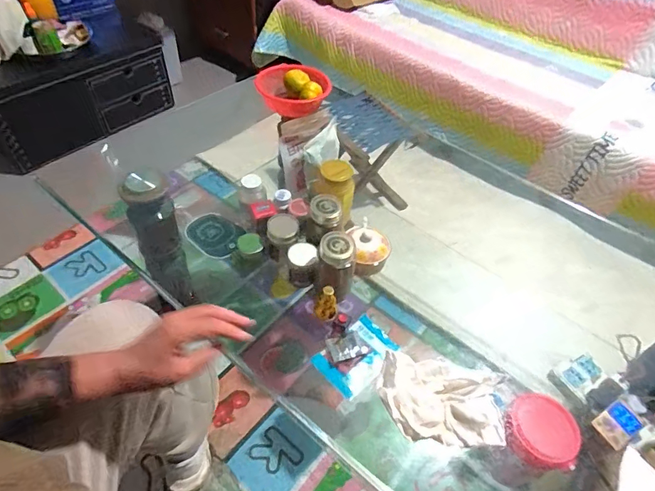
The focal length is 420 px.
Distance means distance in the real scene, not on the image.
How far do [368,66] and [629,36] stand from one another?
86.2 centimetres

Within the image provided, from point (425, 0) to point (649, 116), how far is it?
3.082 ft

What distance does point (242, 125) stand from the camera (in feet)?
5.495

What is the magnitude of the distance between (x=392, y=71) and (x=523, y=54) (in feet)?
1.461

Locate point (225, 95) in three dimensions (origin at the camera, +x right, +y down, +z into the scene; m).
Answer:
(-0.378, -0.558, 1.573)

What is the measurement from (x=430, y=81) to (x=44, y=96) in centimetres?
130.2

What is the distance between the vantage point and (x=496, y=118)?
4.473ft

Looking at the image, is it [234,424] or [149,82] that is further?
[149,82]

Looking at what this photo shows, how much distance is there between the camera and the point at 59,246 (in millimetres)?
1249

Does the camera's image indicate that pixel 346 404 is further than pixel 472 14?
No

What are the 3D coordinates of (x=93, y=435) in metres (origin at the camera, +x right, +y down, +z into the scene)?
(-0.273, 0.222, 0.495)

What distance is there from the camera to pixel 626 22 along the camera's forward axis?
1.389 meters

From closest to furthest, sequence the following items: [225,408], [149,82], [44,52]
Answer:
1. [225,408]
2. [44,52]
3. [149,82]

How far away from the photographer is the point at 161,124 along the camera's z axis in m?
1.612

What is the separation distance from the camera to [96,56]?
1397 mm

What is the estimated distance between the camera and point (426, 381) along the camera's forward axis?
22.26 inches

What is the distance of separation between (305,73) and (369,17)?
79.1cm

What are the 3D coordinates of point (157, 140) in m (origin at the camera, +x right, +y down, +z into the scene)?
(-0.666, -0.412, 1.658)

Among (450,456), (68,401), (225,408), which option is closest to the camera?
(68,401)

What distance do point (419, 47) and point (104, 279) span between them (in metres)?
1.261

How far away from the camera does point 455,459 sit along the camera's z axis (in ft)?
2.838

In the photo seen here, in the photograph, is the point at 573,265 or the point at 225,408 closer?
the point at 225,408

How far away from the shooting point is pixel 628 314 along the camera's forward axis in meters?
1.241
